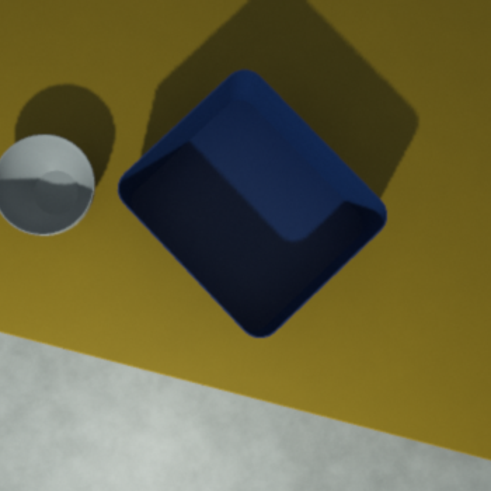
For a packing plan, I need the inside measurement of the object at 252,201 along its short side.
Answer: 192 mm
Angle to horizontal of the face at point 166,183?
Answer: 0°
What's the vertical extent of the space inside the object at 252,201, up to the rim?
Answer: 90 mm
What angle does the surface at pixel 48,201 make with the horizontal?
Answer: 0°
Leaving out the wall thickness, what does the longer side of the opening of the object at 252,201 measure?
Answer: 222 mm
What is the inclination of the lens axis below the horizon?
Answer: 84°
